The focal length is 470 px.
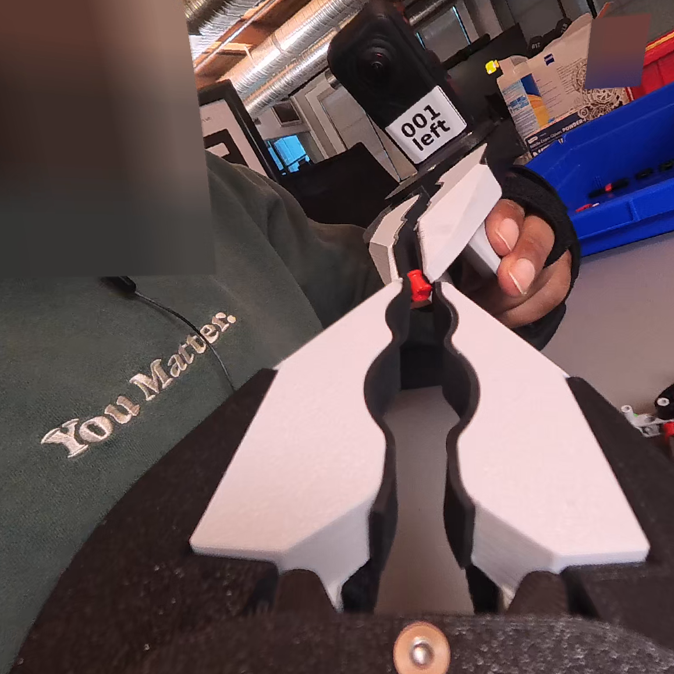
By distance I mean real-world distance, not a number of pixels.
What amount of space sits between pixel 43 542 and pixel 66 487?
0.023 meters

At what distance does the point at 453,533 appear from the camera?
3.12 inches

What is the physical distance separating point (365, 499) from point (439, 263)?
10.2 centimetres

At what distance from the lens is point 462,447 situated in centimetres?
7.7

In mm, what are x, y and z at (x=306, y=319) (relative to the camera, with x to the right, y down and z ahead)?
(-20, -14, 390)

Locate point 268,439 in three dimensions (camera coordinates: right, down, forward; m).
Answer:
(-0.011, 0.017, 0.084)

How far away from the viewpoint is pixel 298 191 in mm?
1228

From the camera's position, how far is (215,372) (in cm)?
30.8

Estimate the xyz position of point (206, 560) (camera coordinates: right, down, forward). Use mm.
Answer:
(-16, 30, 67)

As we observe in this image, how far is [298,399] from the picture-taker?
9.2 cm

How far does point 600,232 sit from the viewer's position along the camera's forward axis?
1.392ft

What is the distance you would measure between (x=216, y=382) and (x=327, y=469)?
239 millimetres

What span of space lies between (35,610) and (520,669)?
8.90 inches

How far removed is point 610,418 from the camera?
77 mm

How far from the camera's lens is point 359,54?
0.799 feet

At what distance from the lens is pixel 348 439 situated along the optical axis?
3.21 inches
